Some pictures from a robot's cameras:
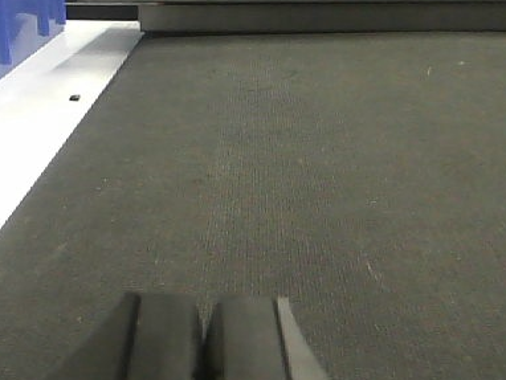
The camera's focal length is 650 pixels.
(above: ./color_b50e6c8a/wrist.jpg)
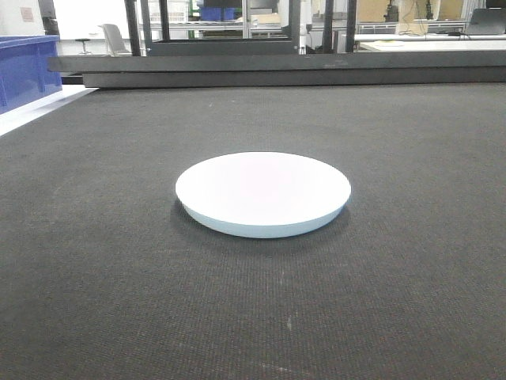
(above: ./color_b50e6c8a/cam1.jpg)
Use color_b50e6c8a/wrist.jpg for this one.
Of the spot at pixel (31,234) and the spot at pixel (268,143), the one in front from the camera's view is the spot at pixel (31,234).
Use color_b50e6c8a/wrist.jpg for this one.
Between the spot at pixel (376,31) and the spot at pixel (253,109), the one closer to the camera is the spot at pixel (253,109).
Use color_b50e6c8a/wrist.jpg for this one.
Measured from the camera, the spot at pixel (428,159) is 56.3 cm away.
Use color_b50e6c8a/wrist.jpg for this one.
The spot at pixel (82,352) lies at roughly 9.4 cm from the camera.
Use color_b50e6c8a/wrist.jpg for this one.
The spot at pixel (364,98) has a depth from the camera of 71.8 cm.
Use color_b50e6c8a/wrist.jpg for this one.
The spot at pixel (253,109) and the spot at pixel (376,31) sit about 39.6 cm from each other.
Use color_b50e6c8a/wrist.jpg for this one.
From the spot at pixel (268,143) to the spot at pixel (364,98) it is 16.9 cm.
